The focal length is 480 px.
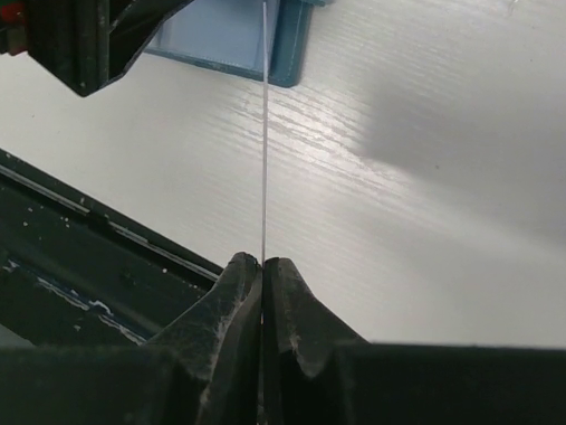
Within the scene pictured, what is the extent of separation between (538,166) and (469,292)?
0.07m

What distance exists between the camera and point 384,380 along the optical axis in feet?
0.11

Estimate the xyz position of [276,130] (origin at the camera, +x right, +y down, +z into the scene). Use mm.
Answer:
(-4, -44, 258)

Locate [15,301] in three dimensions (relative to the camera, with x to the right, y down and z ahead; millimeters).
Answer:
(-222, 73, 393)

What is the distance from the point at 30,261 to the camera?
1.220 ft

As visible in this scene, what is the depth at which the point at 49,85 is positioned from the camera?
0.31m

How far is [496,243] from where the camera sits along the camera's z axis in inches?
9.13

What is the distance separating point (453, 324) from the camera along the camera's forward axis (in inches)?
9.97

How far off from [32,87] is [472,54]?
10.82 inches

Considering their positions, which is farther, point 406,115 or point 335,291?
point 335,291

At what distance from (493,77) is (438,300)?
0.371ft

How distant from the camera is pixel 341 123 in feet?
0.80

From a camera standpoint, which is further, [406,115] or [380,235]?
[380,235]

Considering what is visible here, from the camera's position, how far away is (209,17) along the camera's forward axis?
0.795 feet

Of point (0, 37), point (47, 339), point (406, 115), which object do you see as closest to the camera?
point (0, 37)

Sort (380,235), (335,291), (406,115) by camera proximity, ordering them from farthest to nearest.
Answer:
(335,291), (380,235), (406,115)

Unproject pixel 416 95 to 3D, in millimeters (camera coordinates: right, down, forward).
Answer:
(63, -55, 225)

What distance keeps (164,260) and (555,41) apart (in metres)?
0.25

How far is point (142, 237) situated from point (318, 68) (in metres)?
0.17

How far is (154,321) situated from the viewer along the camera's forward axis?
1.108 feet

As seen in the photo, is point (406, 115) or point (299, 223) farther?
point (299, 223)

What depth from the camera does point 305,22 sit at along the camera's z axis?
23.3 centimetres

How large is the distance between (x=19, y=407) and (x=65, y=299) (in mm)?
371
